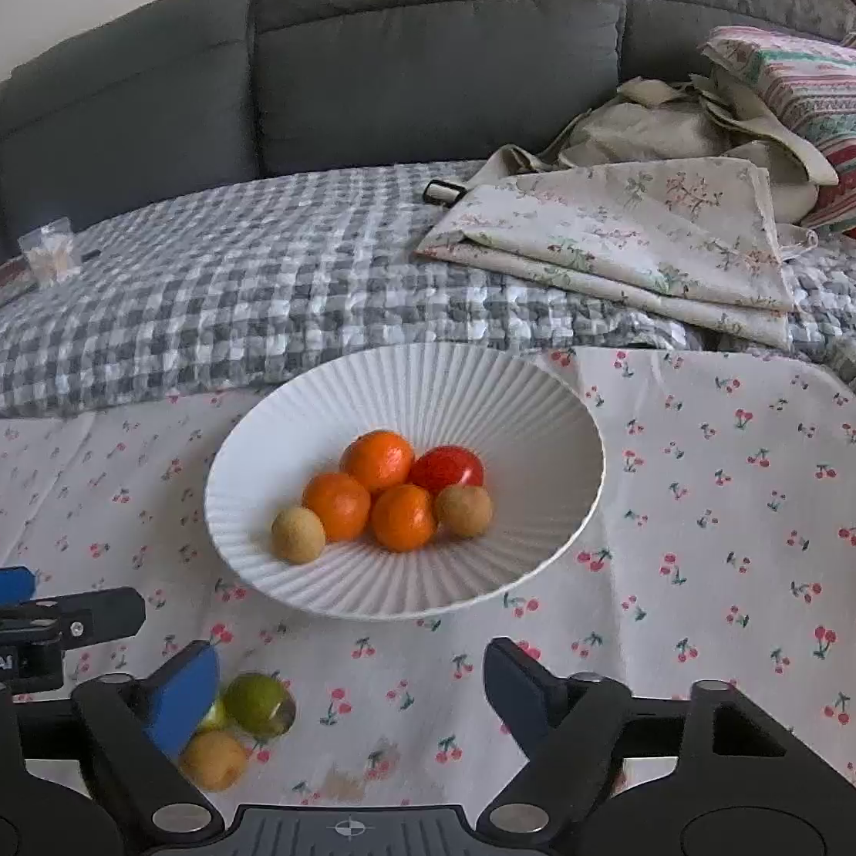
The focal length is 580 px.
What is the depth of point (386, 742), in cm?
23.4
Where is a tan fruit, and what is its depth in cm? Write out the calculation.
Position in the image: (464, 509)
Opposite edges: (436, 511), (493, 511)
Size in pixels = 493 − 436 = 57 px
True size ≈ 2.7 cm
Distance from the camera = focal length × true size / size in pixels = 580 × 2.7 / 57 = 27.5 cm
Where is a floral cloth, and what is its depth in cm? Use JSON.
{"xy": [756, 544], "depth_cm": 24.9}
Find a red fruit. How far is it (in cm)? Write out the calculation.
Position in the image: (443, 467)
Opposite edges: (408, 477), (480, 461)
Size in pixels = √((480 − 408)² + (477 − 461)²) = 74 px
True size ≈ 3.9 cm
Distance from the camera = focal length × true size / size in pixels = 580 × 3.9 / 74 = 30.6 cm
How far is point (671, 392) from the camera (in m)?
0.332
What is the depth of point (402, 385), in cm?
36.6
